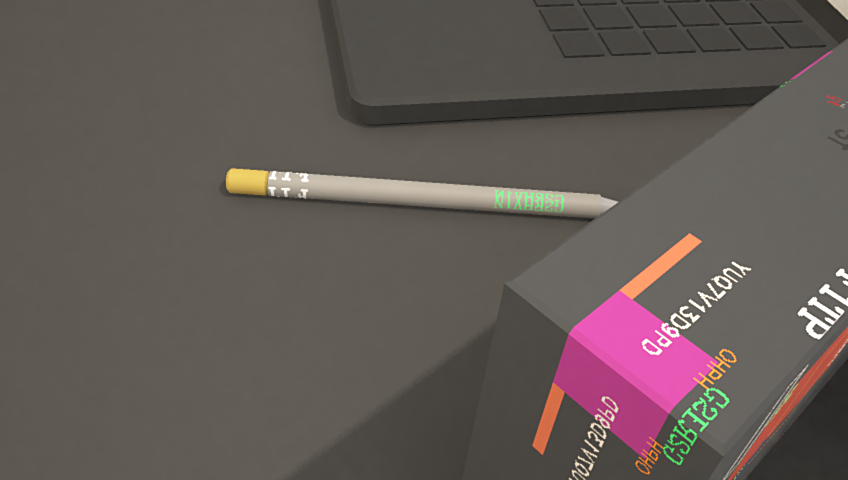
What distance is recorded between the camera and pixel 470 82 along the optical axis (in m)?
0.28

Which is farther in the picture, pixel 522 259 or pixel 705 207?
pixel 522 259

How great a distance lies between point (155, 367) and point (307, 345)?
39mm

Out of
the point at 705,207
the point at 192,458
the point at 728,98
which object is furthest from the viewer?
the point at 728,98

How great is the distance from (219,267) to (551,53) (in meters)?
0.15

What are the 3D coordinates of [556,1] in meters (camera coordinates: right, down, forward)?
(0.055, -0.099, 0.329)

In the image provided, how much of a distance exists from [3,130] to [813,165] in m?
0.25

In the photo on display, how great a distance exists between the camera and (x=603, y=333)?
0.10m

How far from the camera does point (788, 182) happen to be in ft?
0.42

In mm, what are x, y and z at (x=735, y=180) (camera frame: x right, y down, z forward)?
(51, -10, 129)

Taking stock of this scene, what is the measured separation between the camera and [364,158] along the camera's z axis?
269 mm

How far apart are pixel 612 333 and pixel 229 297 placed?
0.14 meters

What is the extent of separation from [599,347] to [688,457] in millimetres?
17

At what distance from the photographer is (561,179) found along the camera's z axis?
269mm

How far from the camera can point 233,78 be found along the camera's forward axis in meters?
0.30

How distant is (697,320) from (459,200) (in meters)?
0.15

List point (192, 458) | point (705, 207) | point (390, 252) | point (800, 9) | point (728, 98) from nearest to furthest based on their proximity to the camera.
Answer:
1. point (705, 207)
2. point (192, 458)
3. point (390, 252)
4. point (728, 98)
5. point (800, 9)

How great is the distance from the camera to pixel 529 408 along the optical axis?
121 millimetres

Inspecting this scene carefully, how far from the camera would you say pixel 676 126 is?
295mm

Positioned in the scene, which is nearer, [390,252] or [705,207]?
[705,207]

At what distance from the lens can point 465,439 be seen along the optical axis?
0.20 metres

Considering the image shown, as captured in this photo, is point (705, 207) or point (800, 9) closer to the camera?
point (705, 207)

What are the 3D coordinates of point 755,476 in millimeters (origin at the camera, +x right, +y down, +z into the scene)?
(82, 58, 195)
